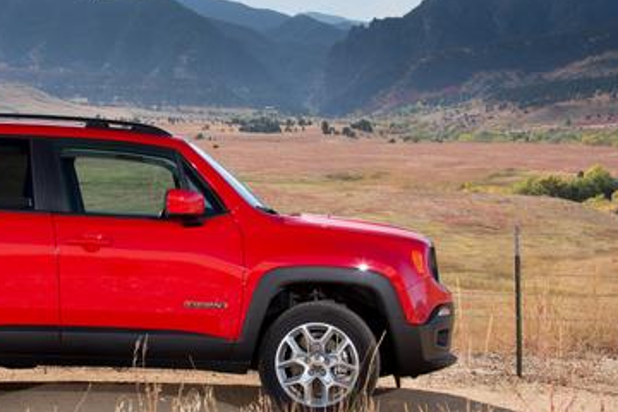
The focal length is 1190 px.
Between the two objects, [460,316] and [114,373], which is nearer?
[114,373]

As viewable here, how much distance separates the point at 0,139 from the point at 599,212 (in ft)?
157

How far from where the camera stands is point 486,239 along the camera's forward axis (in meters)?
46.9

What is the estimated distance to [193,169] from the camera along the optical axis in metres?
8.24

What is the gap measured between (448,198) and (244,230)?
157 ft

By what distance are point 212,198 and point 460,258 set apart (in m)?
32.4

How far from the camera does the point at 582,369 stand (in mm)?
11646

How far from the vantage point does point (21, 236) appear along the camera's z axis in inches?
313

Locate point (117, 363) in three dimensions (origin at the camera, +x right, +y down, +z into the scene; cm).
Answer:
(-130, 106, 808)

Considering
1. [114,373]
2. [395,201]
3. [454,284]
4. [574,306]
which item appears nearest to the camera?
[114,373]

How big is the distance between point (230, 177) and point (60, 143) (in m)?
1.21

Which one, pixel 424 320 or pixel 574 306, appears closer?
pixel 424 320

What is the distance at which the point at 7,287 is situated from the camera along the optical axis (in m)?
7.96

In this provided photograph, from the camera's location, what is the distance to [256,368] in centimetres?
838

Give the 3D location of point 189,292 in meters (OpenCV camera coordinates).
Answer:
(-0.81, 0.58, 8.04)

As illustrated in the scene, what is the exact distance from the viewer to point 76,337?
7.97 m

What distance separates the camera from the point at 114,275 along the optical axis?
797cm

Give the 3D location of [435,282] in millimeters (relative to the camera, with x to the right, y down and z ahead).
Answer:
(903, 545, 8636)

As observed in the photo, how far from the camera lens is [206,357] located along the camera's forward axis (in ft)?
26.7

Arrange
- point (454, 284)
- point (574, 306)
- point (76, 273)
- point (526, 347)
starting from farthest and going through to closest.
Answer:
point (454, 284), point (574, 306), point (526, 347), point (76, 273)

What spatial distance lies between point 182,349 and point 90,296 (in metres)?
0.72

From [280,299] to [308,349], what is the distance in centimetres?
43

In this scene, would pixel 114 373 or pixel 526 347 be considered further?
pixel 526 347
